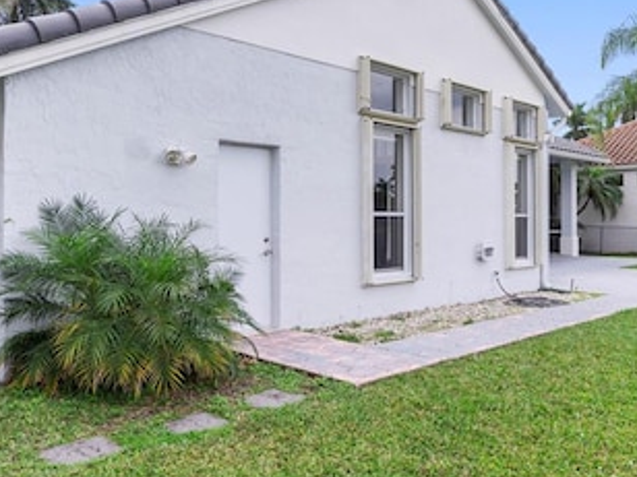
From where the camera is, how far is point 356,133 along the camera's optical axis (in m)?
8.58

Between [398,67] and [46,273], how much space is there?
225 inches

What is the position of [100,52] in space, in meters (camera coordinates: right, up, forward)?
(-2.15, 1.86, 6.31)

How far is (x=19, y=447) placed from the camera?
4.40 metres

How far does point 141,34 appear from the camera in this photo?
6492mm

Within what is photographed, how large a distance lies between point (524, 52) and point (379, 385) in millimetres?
7924

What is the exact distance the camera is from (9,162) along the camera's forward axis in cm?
581

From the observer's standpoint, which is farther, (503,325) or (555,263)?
(555,263)

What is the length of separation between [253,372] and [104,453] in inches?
80.6

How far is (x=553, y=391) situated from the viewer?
5.40 metres

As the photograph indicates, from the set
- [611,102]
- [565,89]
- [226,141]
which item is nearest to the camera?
[226,141]

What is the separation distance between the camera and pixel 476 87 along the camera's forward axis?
10272 millimetres

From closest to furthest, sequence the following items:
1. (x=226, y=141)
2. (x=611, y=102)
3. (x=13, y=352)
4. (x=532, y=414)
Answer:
1. (x=532, y=414)
2. (x=13, y=352)
3. (x=226, y=141)
4. (x=611, y=102)

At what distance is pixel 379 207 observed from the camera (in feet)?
29.7

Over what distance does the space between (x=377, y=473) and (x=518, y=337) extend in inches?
170

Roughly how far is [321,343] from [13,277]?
3319 mm

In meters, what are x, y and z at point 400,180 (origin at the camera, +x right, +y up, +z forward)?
(1.24, 0.88, 9.32)

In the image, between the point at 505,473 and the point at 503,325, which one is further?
the point at 503,325

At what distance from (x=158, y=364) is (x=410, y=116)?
549 cm

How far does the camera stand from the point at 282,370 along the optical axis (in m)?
6.27

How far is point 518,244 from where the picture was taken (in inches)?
458

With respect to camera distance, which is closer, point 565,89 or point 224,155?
point 224,155

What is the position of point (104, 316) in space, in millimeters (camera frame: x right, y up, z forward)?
(-1775, -651, 5395)
